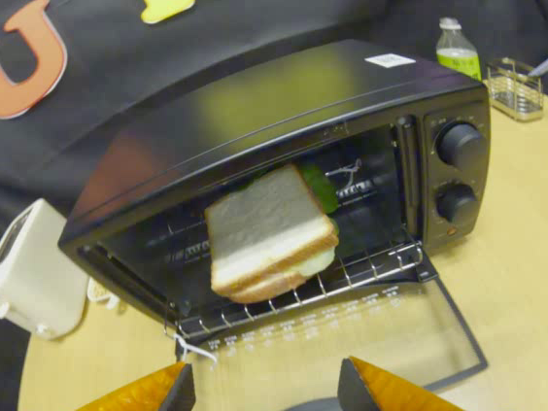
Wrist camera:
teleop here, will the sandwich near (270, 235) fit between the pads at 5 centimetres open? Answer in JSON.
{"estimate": false}

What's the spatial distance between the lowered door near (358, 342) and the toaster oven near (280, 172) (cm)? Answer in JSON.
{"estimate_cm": 19.8}

